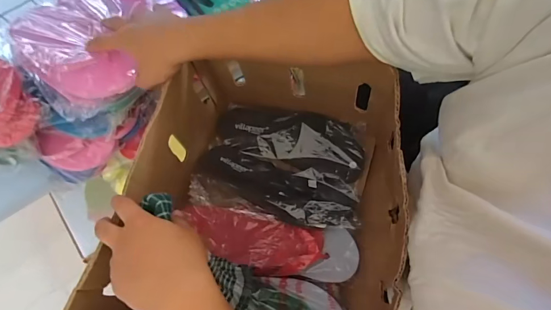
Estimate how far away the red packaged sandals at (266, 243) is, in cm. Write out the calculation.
Edges: (175, 214), (356, 246)
Real span ~ 26.3 cm
Apparent span = sqrt((356 - 175)**2 + (246 - 214)**2) = 184 px
Focal length ~ 350 px
Distance = focal length * real span / apparent span = 350 * 26.3 / 184 = 50.0 cm
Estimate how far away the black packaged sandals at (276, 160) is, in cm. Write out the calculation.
Edges: (196, 168), (363, 167)
Real span ~ 26.3 cm
Apparent span = sqrt((363 - 196)**2 + (168 - 167)**2) = 167 px
Distance = focal length * real span / apparent span = 350 * 26.3 / 167 = 55.1 cm
